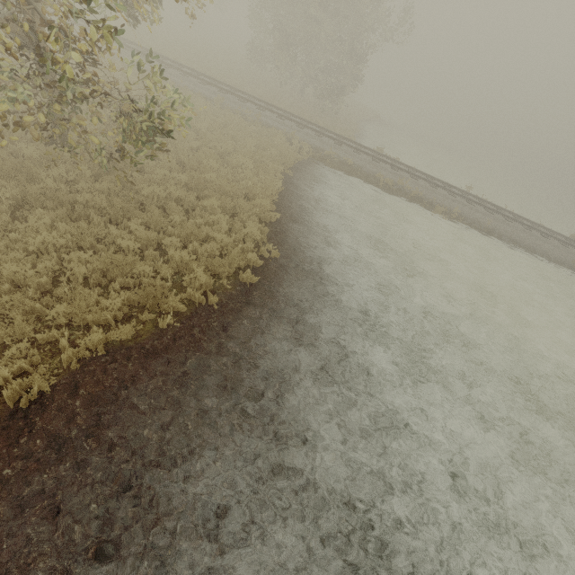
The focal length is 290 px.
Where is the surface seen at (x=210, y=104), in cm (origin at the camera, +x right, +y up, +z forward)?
(-471, 1122, 1764)

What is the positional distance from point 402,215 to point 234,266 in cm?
1229

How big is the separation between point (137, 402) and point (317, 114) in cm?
2881

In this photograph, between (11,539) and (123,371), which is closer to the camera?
(11,539)

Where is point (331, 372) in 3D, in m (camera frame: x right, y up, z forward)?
(1.06, -2.02, 6.82)

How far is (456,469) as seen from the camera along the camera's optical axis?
6207mm

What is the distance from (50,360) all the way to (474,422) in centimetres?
941

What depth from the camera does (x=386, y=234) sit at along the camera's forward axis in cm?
1369

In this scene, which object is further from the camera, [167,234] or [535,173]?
[535,173]

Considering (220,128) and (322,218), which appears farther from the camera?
(220,128)

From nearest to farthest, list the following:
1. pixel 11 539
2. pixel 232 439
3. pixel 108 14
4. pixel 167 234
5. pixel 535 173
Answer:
pixel 11 539 → pixel 232 439 → pixel 167 234 → pixel 108 14 → pixel 535 173

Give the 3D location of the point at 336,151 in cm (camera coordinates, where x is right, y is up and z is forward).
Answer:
(317, 880, 1859)

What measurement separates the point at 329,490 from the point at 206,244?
617 cm

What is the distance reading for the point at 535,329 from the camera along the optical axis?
483 inches

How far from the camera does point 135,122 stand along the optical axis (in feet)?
20.3

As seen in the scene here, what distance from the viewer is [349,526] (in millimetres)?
4773

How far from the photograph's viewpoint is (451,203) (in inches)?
737

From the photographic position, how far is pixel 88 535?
371cm

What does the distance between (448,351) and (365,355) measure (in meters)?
3.31

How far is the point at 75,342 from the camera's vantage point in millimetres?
5281

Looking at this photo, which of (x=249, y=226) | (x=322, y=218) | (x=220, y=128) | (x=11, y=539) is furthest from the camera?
(x=220, y=128)
